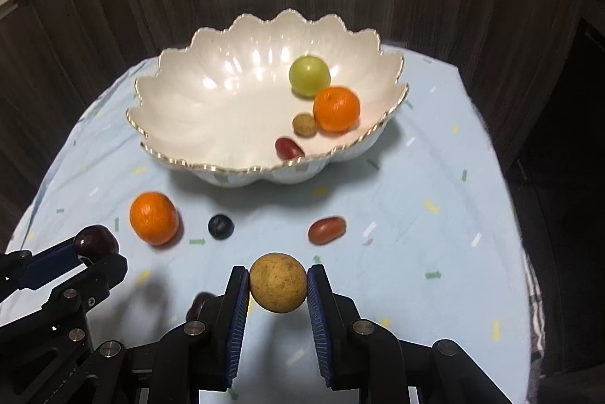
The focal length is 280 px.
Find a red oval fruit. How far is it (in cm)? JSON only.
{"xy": [287, 149], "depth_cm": 25.1}
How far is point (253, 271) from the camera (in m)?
0.117
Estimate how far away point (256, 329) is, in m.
0.185
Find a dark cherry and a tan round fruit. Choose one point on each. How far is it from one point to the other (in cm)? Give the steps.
Dark cherry: at (95, 243), depth ≈ 13.8 cm
Tan round fruit: at (276, 274), depth ≈ 11.2 cm
Gap in the image plane ≈ 10.5 cm
Depth gap = 13.8 - 11.2 = 2.6 cm
Distance = sqrt(gap in the image plane^2 + depth gap^2) = sqrt(10.5^2 + 2.6^2) = 10.8 cm
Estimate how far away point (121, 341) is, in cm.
18.3
